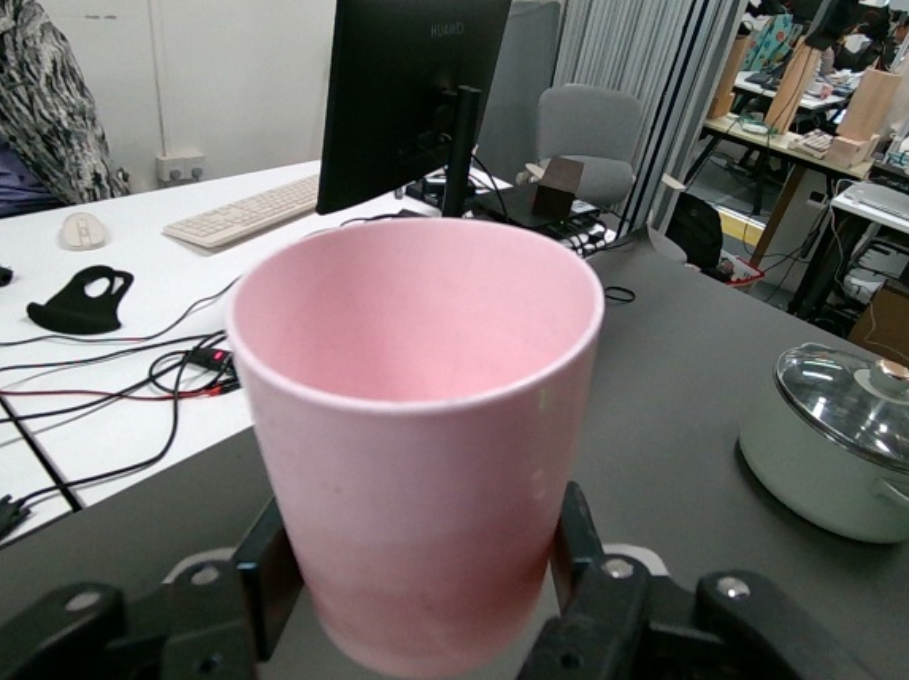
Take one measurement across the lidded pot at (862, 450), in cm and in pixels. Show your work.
Actual size ≈ 21.8 cm
Opposite edges: (810, 520), (903, 366)
Size in the image = √((903 - 810)² + (520 - 366)²) = 180 px
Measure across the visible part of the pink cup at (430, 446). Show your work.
Actual size ≈ 5.8 cm
Opposite edges: (251, 413), (569, 473)
Size in the image = √((569 - 251)² + (473 - 413)²) = 324 px
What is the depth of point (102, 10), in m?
1.925
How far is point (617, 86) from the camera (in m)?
2.432
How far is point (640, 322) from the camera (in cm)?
111.6
